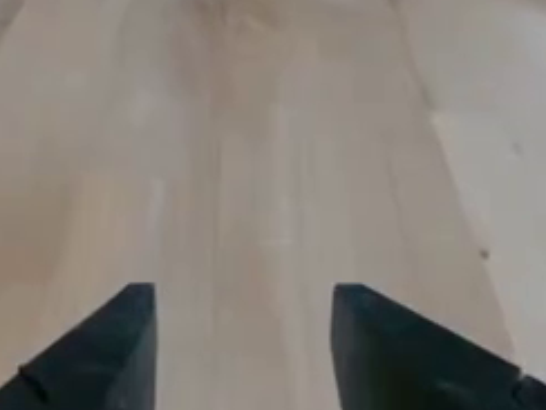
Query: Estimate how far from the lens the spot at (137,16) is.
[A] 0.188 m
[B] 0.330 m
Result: [B]
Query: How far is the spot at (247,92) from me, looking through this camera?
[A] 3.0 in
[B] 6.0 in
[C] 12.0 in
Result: [C]
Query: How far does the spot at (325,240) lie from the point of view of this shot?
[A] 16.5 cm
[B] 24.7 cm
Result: [B]
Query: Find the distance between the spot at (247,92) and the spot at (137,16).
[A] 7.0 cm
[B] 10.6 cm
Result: [A]
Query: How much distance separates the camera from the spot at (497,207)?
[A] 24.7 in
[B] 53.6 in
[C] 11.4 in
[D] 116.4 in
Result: [C]
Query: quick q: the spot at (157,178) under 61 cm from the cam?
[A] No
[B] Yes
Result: [B]
